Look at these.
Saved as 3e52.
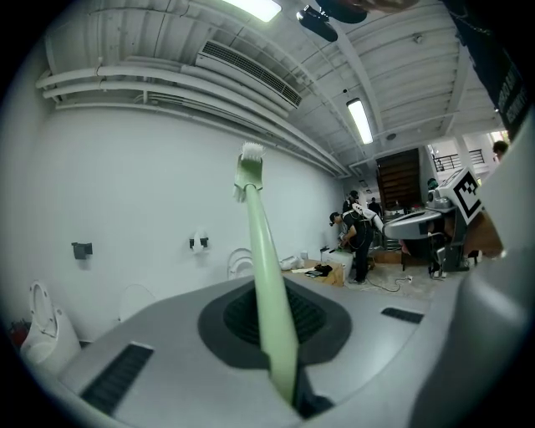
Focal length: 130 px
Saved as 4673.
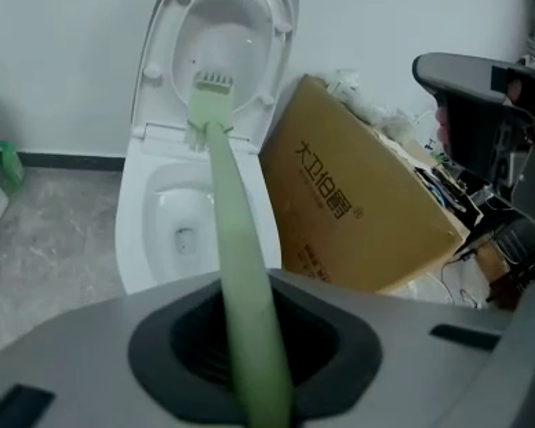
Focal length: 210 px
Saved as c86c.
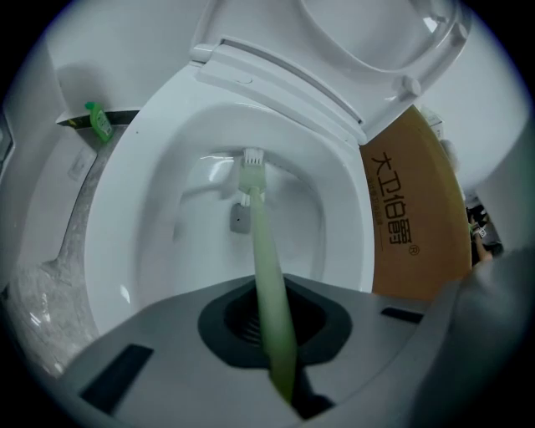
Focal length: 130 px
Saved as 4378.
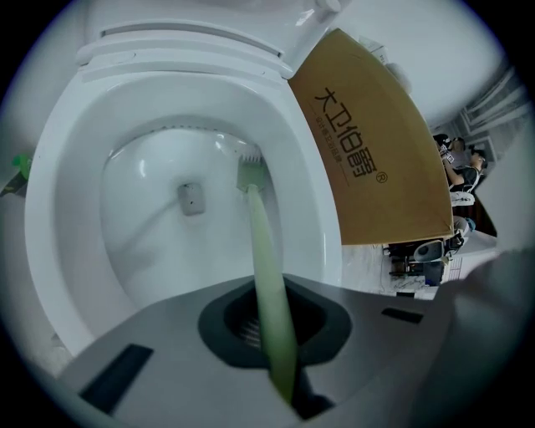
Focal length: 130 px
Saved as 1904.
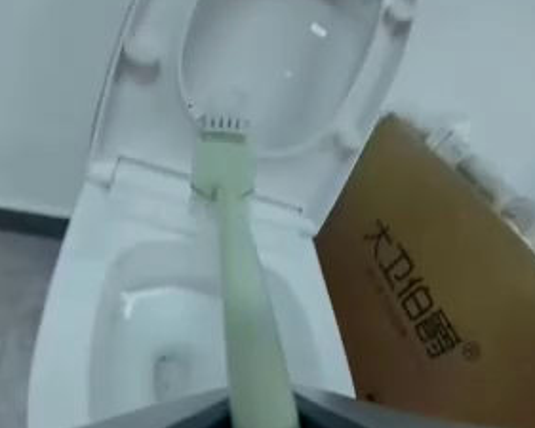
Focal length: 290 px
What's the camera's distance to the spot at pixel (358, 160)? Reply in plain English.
In camera coordinates, the spot at pixel (358, 160) has a depth of 0.78 metres.
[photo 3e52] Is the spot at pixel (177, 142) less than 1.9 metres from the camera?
yep
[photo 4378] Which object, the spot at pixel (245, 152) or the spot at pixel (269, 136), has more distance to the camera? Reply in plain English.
Given the spot at pixel (245, 152) and the spot at pixel (269, 136), the farther one from the lens is the spot at pixel (245, 152).
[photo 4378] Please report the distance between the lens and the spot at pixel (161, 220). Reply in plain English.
The estimated depth of the spot at pixel (161, 220) from the camera is 0.25 metres.
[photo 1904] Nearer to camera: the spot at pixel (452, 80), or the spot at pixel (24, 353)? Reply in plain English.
Between the spot at pixel (24, 353) and the spot at pixel (452, 80), the nearer to the camera turns out to be the spot at pixel (24, 353).
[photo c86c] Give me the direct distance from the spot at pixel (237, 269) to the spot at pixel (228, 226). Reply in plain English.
The direct distance between the spot at pixel (237, 269) and the spot at pixel (228, 226) works out to 0.12 metres.
